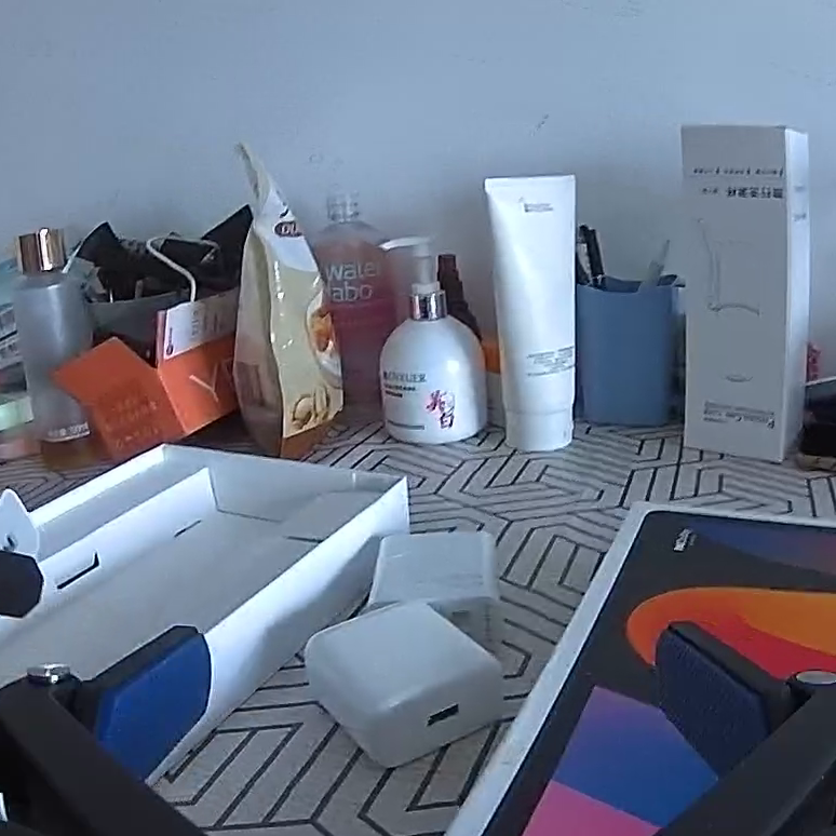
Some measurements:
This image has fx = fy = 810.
| depth at the white tube (cm) | 49.5 |
| the white box at (744, 179) distance to camera (cm) | 43.9 |
